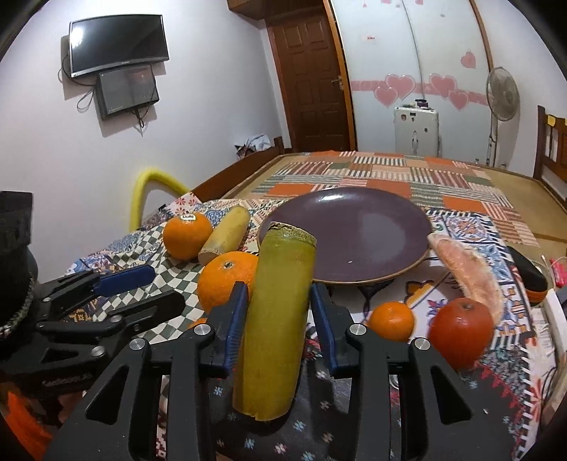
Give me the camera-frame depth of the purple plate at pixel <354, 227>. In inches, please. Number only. 9.7
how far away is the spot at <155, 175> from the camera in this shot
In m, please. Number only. 1.197
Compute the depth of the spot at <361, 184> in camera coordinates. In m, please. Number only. 0.813
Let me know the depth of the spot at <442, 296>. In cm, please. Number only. 14.7
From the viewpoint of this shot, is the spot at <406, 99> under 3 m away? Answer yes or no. Yes
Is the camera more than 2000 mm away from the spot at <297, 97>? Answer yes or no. Yes
